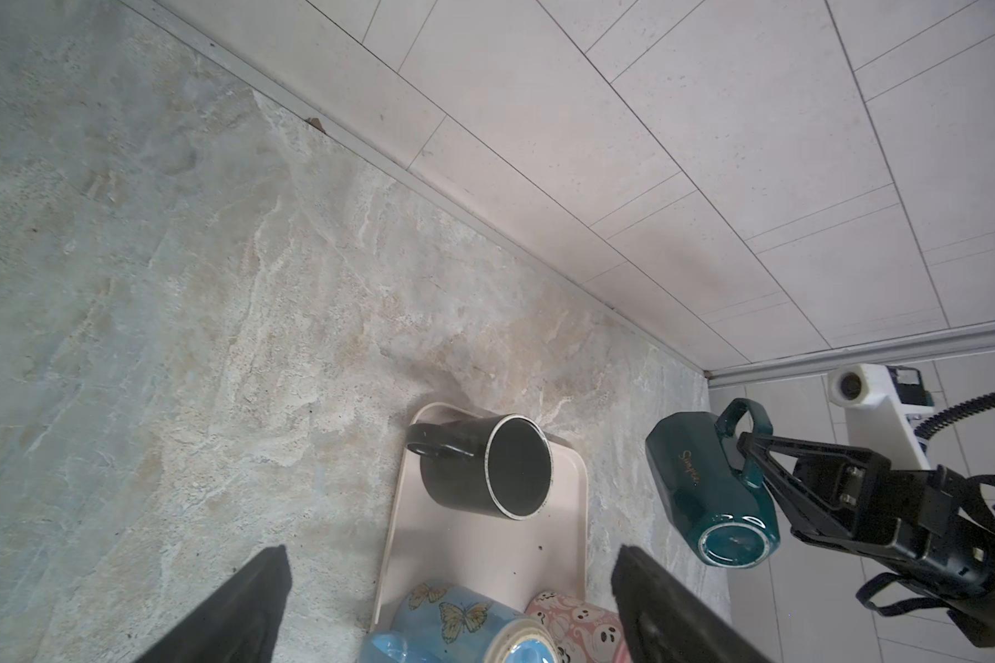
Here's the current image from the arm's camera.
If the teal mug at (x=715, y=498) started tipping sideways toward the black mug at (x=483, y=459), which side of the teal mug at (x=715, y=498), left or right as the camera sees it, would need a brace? Left.
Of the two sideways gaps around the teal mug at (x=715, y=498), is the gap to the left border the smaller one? No.
